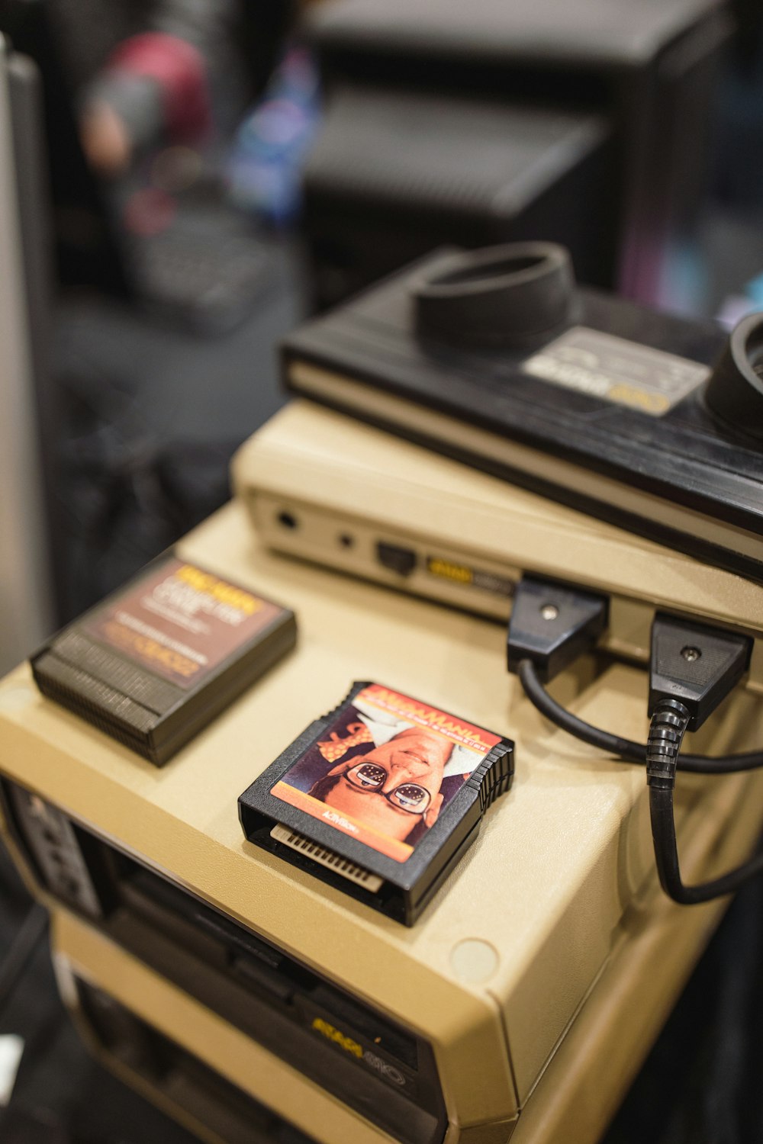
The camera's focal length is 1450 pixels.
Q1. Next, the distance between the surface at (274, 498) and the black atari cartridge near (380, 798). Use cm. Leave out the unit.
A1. 14.8

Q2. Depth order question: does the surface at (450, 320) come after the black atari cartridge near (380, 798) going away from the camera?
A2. yes

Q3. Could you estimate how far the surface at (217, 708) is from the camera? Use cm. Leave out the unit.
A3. 46.7

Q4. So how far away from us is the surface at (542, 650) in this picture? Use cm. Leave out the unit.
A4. 45.7

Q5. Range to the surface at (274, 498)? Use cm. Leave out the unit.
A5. 52.6

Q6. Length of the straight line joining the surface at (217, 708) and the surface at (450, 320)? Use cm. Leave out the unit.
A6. 17.0

